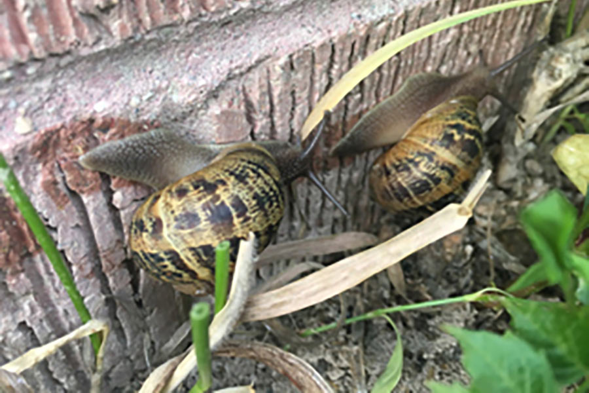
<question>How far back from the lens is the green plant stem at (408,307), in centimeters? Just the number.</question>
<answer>16.8</answer>
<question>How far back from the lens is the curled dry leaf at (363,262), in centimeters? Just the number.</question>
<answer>15.8</answer>
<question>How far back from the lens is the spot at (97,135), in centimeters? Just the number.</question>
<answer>16.0</answer>
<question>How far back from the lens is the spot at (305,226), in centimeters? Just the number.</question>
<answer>20.2</answer>
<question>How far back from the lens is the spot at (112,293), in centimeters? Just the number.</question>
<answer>17.8</answer>
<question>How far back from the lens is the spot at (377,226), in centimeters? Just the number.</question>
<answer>22.1</answer>
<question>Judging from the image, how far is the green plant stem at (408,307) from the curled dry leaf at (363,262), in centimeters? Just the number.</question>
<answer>1.7</answer>
